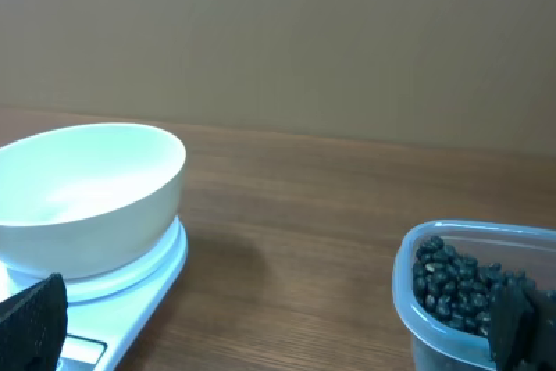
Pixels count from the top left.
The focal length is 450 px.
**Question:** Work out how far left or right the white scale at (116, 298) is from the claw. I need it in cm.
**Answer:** Left 12.4 centimeters

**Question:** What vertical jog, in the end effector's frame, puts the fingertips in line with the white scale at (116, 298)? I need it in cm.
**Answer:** Down 16.8 centimeters

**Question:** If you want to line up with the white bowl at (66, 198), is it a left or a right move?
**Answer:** Left

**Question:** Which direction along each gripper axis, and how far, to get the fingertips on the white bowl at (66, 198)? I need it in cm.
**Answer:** Left 19.8 centimeters, down 14.3 centimeters, forward 27.0 centimeters

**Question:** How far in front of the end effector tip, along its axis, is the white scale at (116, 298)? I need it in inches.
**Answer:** Approximately 6.9 inches

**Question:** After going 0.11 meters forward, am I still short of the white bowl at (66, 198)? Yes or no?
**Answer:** Yes

